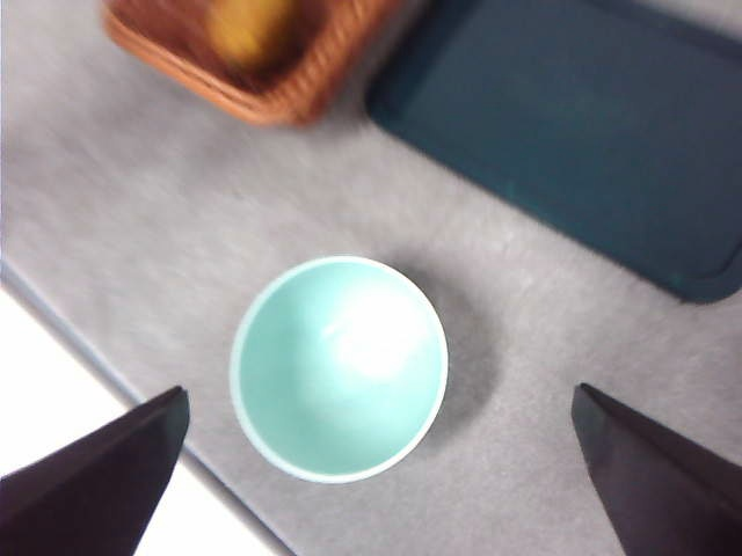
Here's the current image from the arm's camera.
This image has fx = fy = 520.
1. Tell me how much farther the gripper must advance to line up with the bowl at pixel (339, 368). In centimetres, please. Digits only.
18
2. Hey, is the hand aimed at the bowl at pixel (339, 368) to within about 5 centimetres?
Nope.
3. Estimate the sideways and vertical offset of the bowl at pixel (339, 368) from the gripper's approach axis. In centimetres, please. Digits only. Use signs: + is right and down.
[-3, 10]
